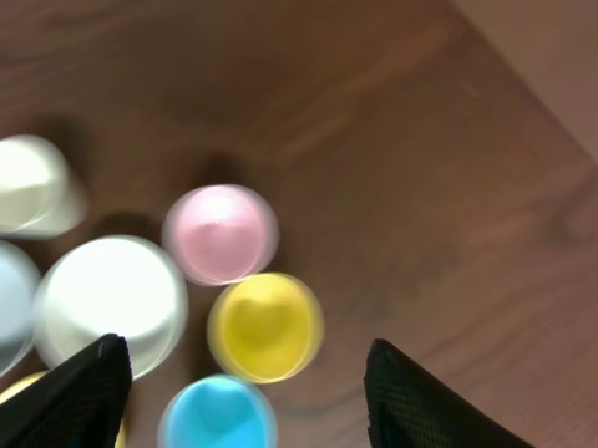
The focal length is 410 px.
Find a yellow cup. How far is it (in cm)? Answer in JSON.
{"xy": [265, 316], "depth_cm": 37.4}
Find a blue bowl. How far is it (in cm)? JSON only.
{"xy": [218, 412], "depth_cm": 35.8}
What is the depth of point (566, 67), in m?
0.428
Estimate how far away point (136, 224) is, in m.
0.397
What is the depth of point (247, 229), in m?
0.329
